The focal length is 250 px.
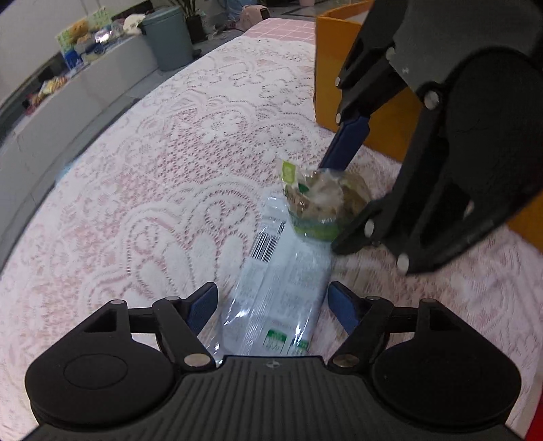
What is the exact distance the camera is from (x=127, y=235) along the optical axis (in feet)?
0.631

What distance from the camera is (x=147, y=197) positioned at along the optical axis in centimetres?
20.9

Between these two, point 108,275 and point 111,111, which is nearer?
point 108,275

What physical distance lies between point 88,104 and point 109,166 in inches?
50.12

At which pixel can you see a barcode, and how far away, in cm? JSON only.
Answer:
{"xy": [264, 247], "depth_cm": 17.4}

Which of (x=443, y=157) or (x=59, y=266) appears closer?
(x=443, y=157)

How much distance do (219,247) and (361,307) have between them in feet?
0.368

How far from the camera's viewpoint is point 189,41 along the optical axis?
114.7cm

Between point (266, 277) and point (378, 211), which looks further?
point (266, 277)

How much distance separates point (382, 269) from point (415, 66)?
0.126 meters

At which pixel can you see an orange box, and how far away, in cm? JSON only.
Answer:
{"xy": [329, 68], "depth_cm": 17.2}

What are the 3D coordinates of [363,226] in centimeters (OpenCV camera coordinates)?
(4.3, -0.1, 11.5)

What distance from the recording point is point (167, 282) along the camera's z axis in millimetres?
169

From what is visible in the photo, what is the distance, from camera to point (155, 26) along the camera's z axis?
0.932 metres

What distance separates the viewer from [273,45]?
0.346 meters

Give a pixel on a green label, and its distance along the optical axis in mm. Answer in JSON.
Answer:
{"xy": [317, 230], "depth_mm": 160}

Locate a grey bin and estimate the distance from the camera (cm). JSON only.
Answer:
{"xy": [169, 37], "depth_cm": 102.7}

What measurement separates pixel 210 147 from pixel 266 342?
18.0cm

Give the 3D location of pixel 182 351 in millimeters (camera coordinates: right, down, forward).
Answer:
(-26, 35, 63)

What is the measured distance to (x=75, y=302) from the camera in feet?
0.543

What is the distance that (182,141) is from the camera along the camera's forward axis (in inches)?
9.43
